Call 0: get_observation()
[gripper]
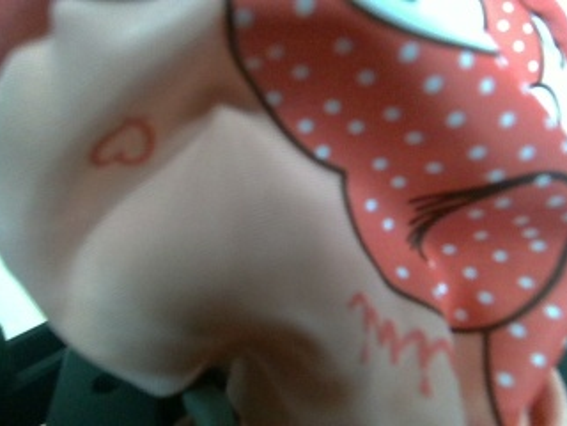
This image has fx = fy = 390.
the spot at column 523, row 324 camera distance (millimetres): 53
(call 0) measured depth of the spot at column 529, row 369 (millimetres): 52
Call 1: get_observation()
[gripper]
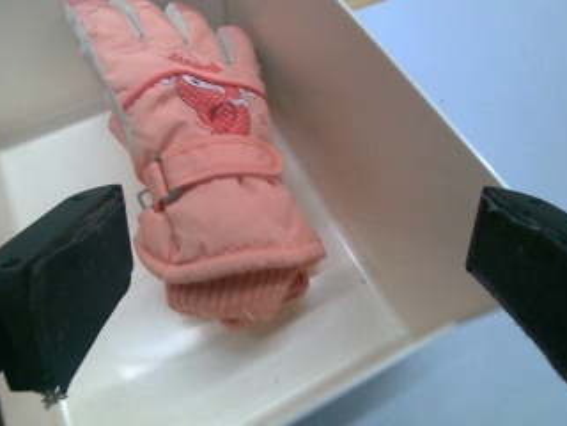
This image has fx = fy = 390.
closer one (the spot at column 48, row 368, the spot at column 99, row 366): spot at column 48, row 368
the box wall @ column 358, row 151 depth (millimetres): 214
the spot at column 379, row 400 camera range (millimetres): 227
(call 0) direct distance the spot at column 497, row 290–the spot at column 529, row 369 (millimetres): 11
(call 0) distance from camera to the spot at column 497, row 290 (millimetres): 53
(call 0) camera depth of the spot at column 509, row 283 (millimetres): 53
